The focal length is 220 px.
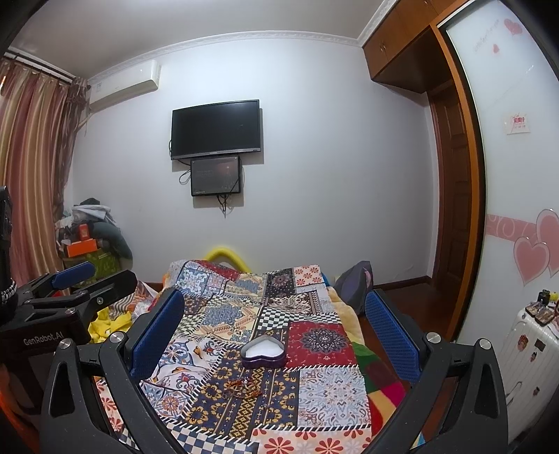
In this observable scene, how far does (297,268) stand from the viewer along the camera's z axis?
1.06 metres

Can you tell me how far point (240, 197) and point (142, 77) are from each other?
149.5 centimetres

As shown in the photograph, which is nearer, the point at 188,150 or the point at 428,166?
the point at 188,150

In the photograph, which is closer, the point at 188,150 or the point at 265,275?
the point at 265,275

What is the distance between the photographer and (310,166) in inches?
64.24

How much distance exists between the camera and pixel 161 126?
1529 millimetres

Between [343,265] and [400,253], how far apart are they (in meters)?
0.61

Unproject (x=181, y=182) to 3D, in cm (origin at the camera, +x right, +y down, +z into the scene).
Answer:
(-73.5, -39.5, 161.8)

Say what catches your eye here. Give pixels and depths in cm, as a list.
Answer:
- dark television (216, 129): 149.8 cm

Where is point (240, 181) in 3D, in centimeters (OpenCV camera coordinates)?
(-24.1, -37.5, 157.8)

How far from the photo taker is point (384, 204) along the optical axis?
1.70 meters

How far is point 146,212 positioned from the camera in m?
1.64

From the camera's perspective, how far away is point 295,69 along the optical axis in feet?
4.89

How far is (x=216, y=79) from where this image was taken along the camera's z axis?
4.859 feet

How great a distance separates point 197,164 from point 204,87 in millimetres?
731

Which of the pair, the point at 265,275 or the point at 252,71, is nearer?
the point at 265,275

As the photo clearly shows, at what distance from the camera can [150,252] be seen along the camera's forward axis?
5.554ft

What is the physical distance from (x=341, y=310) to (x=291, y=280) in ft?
1.05
